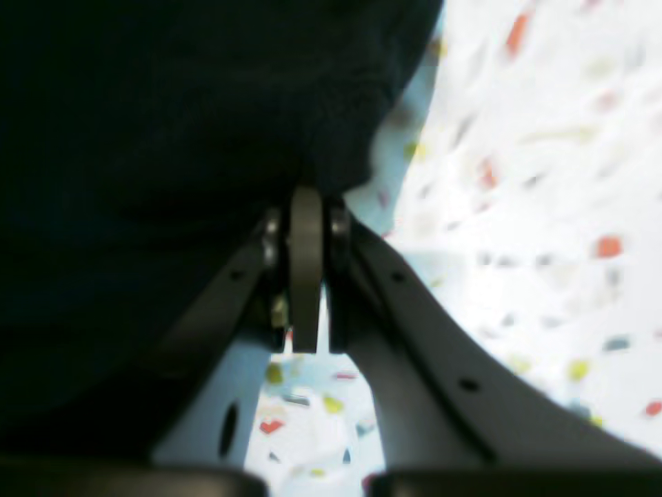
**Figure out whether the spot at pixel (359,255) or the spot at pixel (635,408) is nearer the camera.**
the spot at pixel (359,255)

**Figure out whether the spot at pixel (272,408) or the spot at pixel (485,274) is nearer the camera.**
the spot at pixel (485,274)

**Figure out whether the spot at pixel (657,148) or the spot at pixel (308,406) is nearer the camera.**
the spot at pixel (657,148)

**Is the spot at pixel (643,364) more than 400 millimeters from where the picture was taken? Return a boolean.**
false

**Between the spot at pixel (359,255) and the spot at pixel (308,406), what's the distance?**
150 millimeters

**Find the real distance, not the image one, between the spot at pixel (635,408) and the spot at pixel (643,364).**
22 millimeters

